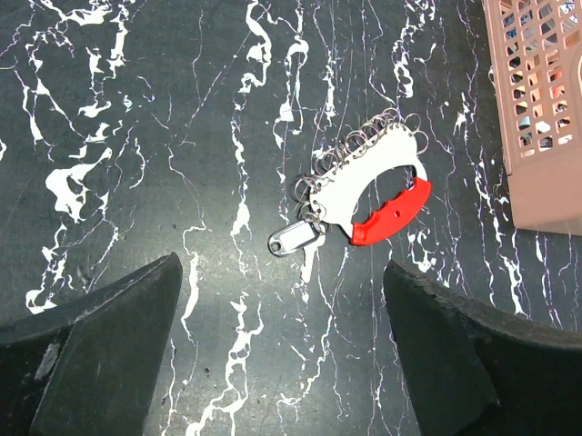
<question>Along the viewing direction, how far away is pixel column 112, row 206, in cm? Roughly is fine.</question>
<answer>approx. 25 centimetres</answer>
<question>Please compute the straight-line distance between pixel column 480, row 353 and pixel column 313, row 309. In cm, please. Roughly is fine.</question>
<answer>approx. 23 centimetres</answer>
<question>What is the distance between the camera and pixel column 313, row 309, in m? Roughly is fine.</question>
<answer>approx. 0.30 metres</answer>
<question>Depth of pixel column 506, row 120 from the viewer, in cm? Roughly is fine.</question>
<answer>approx. 44 centimetres</answer>
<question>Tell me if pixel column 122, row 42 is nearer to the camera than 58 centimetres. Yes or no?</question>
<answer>yes</answer>
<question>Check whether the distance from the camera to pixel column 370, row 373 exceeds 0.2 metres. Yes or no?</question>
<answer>yes</answer>
